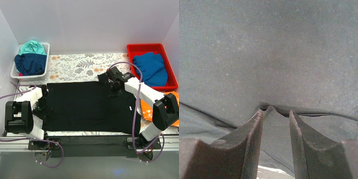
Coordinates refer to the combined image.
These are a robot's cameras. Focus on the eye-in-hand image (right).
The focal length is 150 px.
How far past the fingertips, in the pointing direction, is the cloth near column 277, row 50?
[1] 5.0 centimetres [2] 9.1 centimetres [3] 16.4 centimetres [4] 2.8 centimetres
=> [2]
